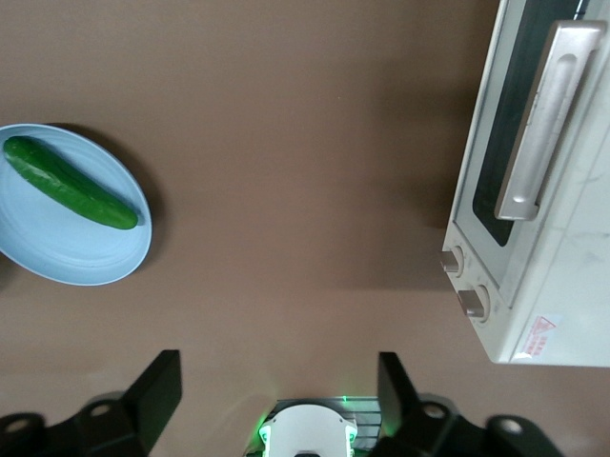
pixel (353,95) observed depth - 416 mm.
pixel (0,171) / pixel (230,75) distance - 315 mm.
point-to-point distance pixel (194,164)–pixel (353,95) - 208 mm.
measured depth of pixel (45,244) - 501 mm.
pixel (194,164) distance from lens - 455 mm.
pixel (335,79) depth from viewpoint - 408 mm.
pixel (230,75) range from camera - 406 mm.
